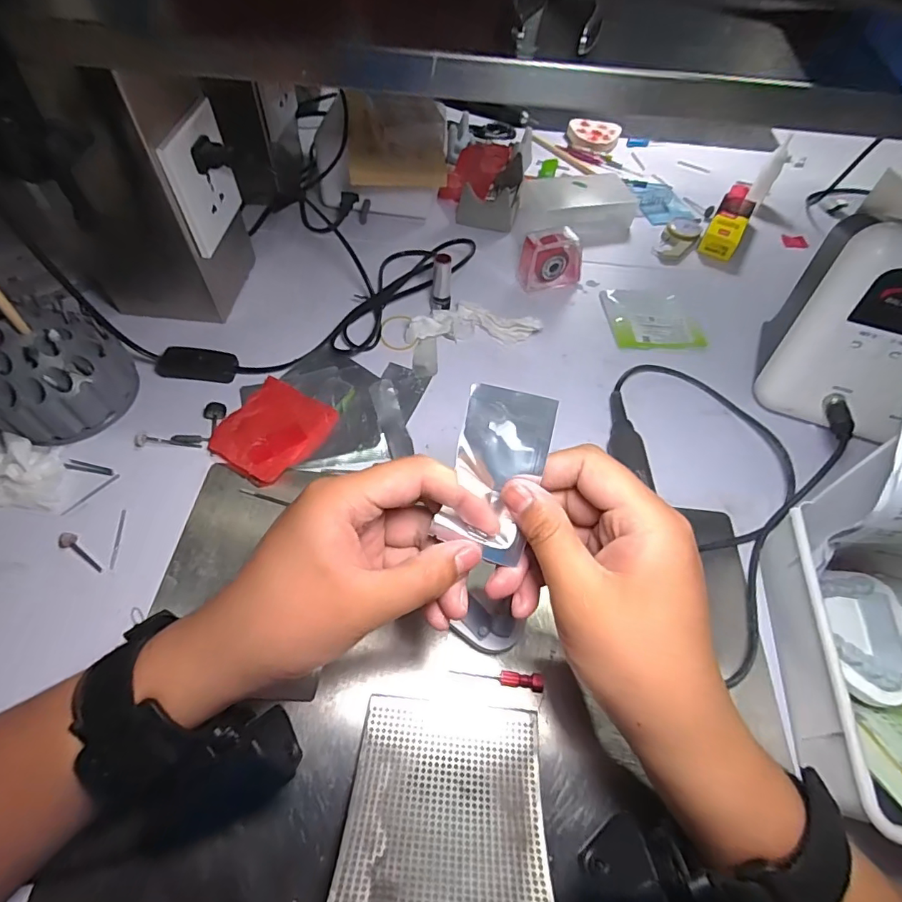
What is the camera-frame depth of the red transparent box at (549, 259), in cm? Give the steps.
Edge pixels: (549, 227), (549, 289)
Actual size across the view: about 6.1 cm
Size in the image = 289 - 227 = 62 px
Focal length: about 490 px
Distance from the camera = focal length * actual size / size in the image = 490 * 6.1 / 62 = 48.2 cm
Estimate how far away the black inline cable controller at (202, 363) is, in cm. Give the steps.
Edge pixels: (156, 360), (238, 368)
Actual size across the view: about 7.1 cm
Size in the image = sqrt((238 - 156)^2 + (368 - 360)^2) = 82 px
Distance from the camera = focal length * actual size / size in the image = 490 * 7.1 / 82 = 42.4 cm
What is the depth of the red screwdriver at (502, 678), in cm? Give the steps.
Edge pixels: (451, 670), (544, 688)
Actual size across the view: about 5.8 cm
Size in the image = sqrt((544 - 451)^2 + (688 - 670)^2) = 95 px
Distance from the camera = focal length * actual size / size in the image = 490 * 5.8 / 95 = 29.9 cm
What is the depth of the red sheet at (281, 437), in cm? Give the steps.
Edge pixels: (234, 471), (309, 396)
Actual size across the view: about 8.4 cm
Size in the image = sqrt((309 - 234)^2 + (471 - 396)^2) = 106 px
Distance from the camera = focal length * actual size / size in the image = 490 * 8.4 / 106 = 38.8 cm
